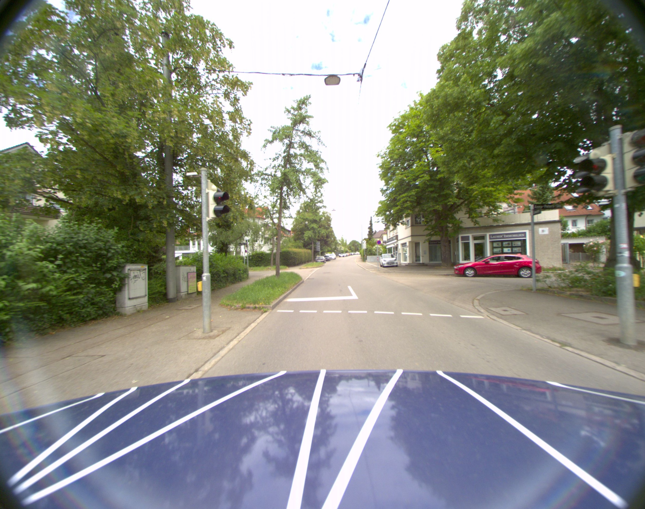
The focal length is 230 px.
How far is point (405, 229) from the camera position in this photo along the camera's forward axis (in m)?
26.9

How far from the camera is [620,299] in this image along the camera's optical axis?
138 inches

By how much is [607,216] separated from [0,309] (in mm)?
13936

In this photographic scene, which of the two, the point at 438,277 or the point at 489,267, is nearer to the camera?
the point at 489,267

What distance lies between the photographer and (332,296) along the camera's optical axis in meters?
9.96

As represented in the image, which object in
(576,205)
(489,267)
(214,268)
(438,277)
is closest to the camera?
(576,205)

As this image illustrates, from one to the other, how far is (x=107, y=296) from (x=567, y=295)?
1389 cm

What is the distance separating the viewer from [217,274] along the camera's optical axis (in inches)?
487

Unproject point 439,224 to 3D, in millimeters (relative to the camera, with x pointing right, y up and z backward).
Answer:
(9730, 2717, -19035)

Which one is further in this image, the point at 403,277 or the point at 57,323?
the point at 403,277

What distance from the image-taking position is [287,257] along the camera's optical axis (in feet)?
113

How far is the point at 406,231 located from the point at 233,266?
64.3 ft

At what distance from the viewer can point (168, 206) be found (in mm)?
7993

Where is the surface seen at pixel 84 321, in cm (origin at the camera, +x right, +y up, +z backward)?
(-586, -159, -556)

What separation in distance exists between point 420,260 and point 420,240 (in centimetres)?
386

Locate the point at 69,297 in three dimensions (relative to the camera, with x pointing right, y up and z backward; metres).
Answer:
(-6.15, -0.98, -5.47)

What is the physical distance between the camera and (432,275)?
59.3 ft

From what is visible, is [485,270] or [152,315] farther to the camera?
[485,270]

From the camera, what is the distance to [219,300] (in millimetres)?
9596

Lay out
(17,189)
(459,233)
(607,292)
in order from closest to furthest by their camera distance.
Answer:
(17,189), (607,292), (459,233)

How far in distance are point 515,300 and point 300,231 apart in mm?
48146

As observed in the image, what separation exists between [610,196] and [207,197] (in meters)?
7.04

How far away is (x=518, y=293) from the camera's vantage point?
946 cm
